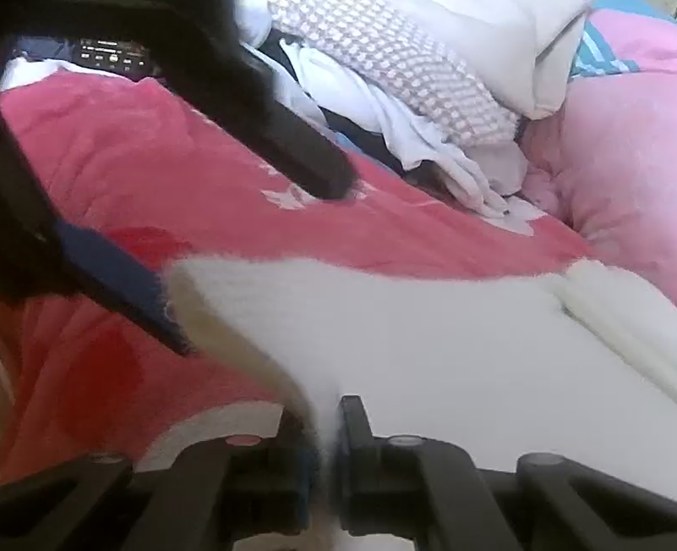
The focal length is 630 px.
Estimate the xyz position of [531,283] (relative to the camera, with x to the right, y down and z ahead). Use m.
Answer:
(0.134, 0.006, 0.426)

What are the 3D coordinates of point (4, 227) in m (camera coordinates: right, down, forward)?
(-0.098, -0.014, 0.168)

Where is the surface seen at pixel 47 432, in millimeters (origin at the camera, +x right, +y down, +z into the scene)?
(-124, 68, 245)

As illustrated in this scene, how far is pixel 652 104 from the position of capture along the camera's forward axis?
1.998 ft

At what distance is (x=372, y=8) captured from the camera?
606mm

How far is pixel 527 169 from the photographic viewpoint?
0.74 metres

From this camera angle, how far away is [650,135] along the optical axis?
0.60 m

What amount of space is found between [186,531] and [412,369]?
0.21 m

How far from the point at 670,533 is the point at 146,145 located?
37.8 cm

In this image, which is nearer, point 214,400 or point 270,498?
point 270,498

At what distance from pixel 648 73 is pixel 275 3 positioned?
0.42 meters

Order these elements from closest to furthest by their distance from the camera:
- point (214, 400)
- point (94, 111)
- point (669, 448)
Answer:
1. point (214, 400)
2. point (669, 448)
3. point (94, 111)

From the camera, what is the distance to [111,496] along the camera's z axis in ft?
0.25

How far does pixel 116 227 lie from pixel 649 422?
0.31 metres

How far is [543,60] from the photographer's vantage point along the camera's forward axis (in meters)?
0.66

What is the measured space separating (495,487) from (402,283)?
0.26 metres

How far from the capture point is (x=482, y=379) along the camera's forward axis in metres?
0.29

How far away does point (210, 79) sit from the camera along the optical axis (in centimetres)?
13.2

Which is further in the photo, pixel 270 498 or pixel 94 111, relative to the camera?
pixel 94 111

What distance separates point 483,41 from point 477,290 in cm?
37.6

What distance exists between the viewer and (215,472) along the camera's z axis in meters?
0.09

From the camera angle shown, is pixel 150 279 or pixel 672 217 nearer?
pixel 150 279

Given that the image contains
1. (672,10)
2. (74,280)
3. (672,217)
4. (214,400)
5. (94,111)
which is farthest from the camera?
(672,10)
